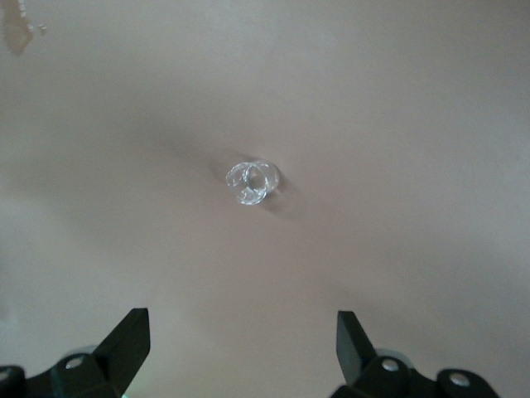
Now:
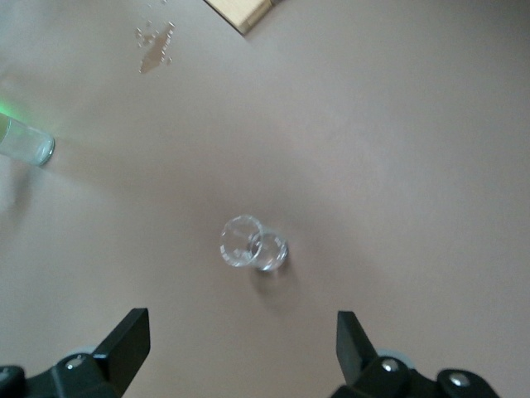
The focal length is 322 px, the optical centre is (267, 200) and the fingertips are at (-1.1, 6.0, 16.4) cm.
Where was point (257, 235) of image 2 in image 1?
[249, 171]
